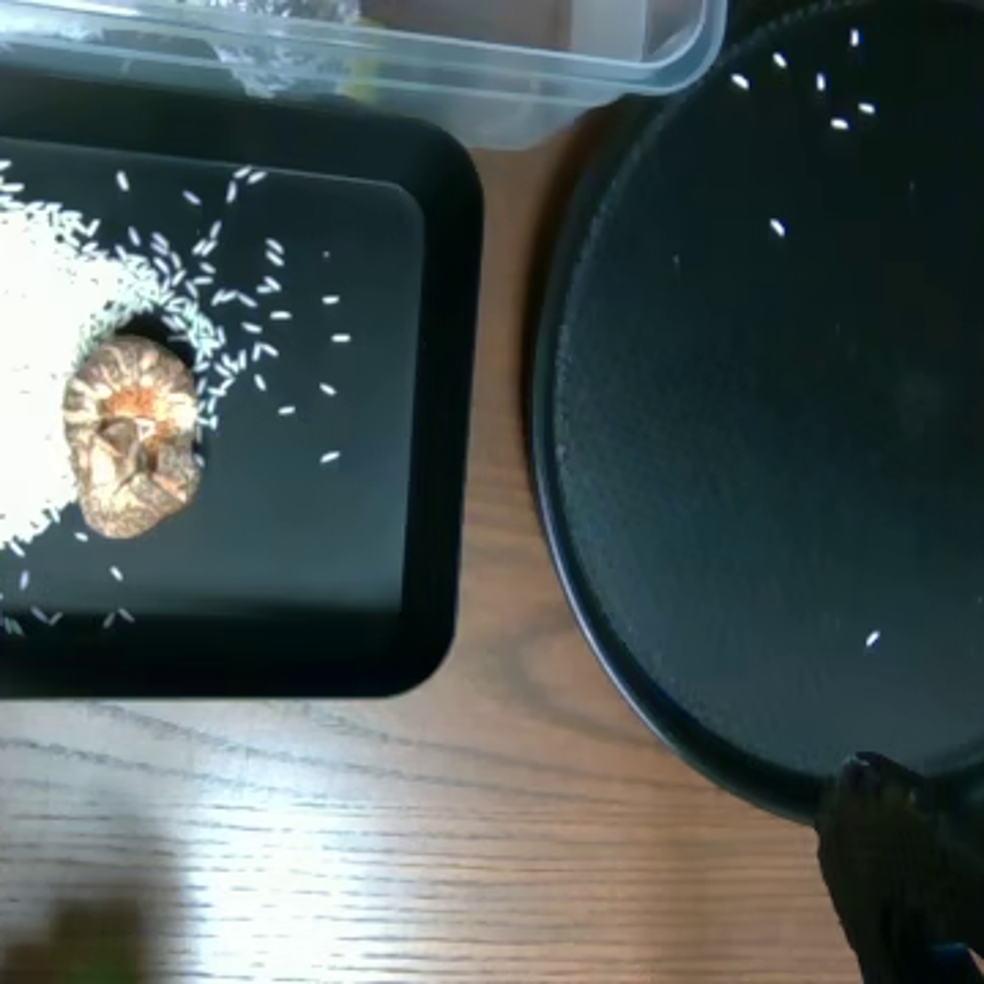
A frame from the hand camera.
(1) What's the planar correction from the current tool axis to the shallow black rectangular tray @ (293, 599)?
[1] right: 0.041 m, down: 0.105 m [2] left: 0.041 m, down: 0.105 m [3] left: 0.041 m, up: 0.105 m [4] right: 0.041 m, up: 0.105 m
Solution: 2
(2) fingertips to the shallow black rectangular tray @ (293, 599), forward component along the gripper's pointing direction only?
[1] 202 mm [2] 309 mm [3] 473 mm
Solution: 1
